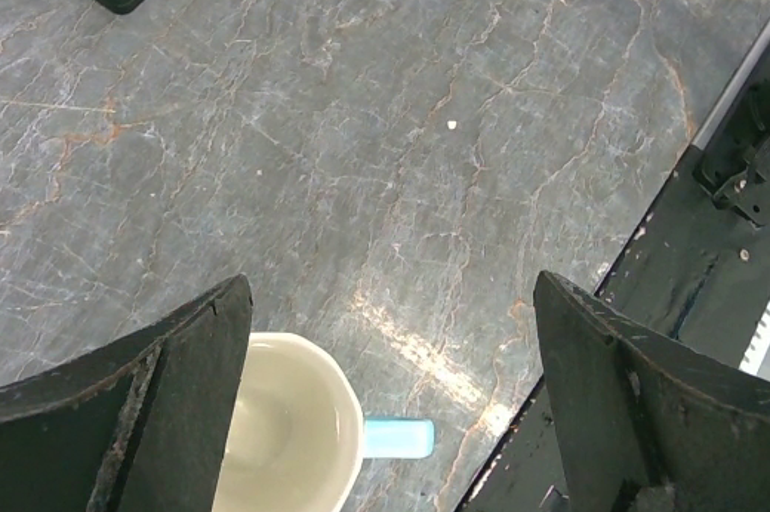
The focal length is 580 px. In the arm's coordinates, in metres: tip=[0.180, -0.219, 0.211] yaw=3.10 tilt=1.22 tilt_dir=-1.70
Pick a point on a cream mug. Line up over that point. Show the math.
Cream mug: at (299, 440)
Spot straight below the gripper: (314, 357)
Offset right in the image ≈ -0.012 m
Offset up in the image ≈ -0.043 m
Image right, in the arm's axes = (cos(yaw), sin(yaw)) = (cos(3.10), sin(3.10)) = (-0.999, 0.042)
Image up, in the arm's axes = (-sin(yaw), cos(yaw)) = (-0.042, -0.999)
Move = offset right × image right + offset up × image up = -0.012 × (-0.999, 0.042) + (-0.043) × (-0.042, -0.999) = (0.014, 0.042) m
New position = tip + move = (0.180, -0.219) + (0.014, 0.042) = (0.194, -0.177) m
Length of the move = √(0.014² + 0.042²) = 0.044 m
Lined up already (within 0.02 m)? 0.044 ≥ 0.02, so no
